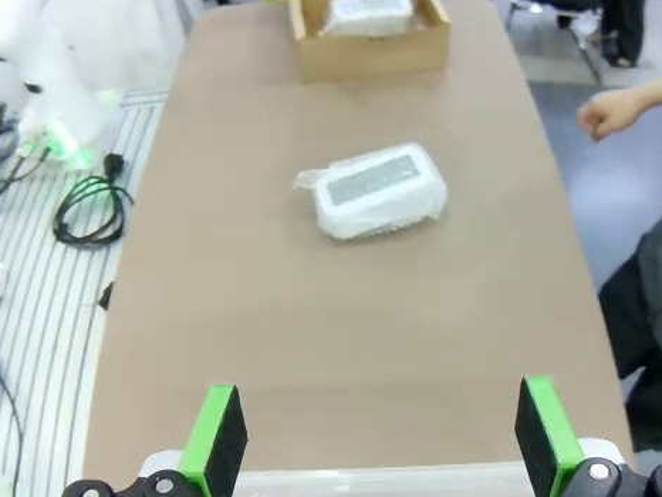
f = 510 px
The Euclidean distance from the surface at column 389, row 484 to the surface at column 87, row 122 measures 87.5 cm.
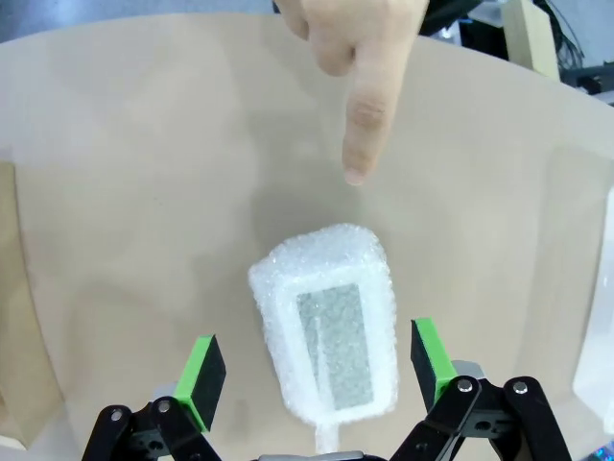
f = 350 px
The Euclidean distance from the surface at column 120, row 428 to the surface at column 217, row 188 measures 21.0 cm.
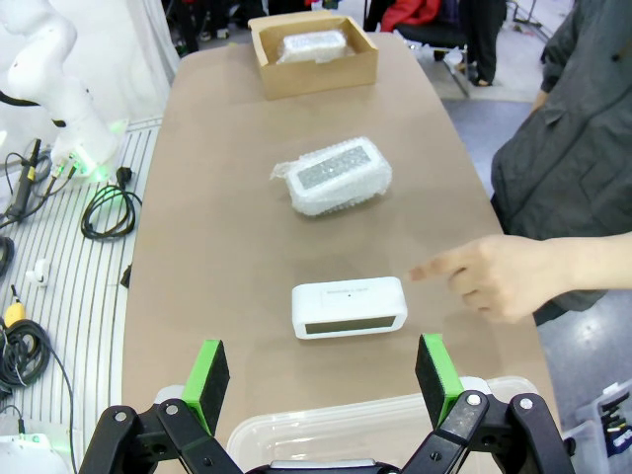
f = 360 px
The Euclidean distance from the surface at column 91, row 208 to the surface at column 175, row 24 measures 222.3 cm.
